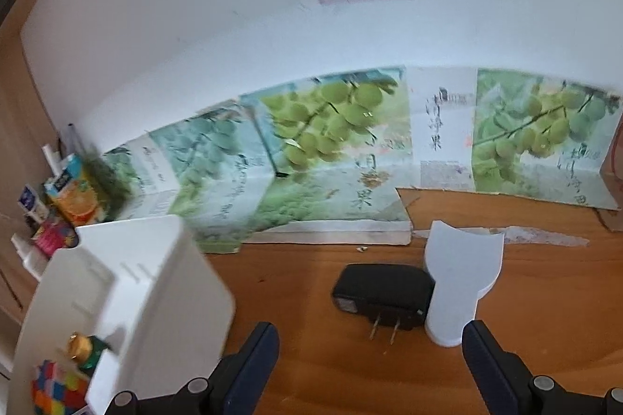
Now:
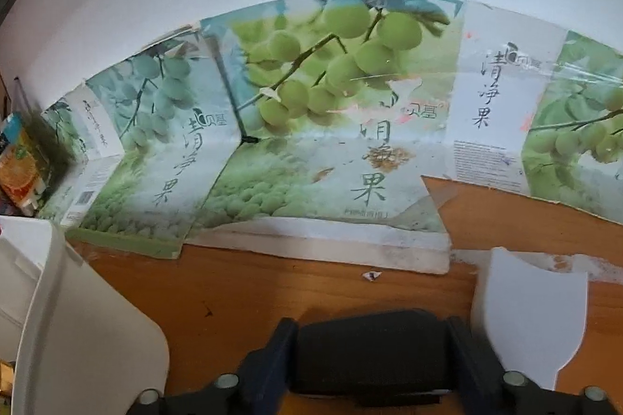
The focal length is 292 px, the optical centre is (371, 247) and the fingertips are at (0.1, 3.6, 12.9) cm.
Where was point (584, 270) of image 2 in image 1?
[515, 235]
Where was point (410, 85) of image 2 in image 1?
[382, 128]
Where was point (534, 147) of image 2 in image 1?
[480, 156]
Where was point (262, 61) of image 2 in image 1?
[284, 121]
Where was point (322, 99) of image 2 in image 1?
[327, 144]
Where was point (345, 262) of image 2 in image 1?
[346, 243]
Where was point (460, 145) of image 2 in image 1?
[424, 164]
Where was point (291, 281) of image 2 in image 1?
[313, 257]
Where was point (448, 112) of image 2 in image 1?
[412, 143]
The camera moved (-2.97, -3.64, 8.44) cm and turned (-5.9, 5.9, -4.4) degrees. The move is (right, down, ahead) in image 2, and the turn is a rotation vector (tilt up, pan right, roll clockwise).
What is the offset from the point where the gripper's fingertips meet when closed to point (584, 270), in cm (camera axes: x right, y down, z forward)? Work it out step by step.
Match in image 1: (515, 235)
Lens distortion: too large to triangulate
Depth by eye ~ 13.7 cm
Right of the camera ~ 12.4 cm
Down from the camera ~ 1.4 cm
Offset = (right, down, depth) - fingertips = (12.4, 1.4, 13.7) - (0.1, 3.6, 12.9) = (12.3, -2.2, 0.8) cm
Would the fingertips close on that exact spot? no
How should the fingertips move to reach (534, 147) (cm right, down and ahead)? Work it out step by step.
Match in image 1: (480, 156)
Lens distortion: too large to triangulate
Depth by eye ~ 17.5 cm
Right of the camera ~ 11.6 cm
Down from the camera ~ -7.1 cm
Offset = (right, down, depth) - fingertips = (11.6, -7.1, 17.5) - (0.1, 3.6, 12.9) = (11.5, -10.7, 4.6) cm
Would the fingertips close on that exact spot? no
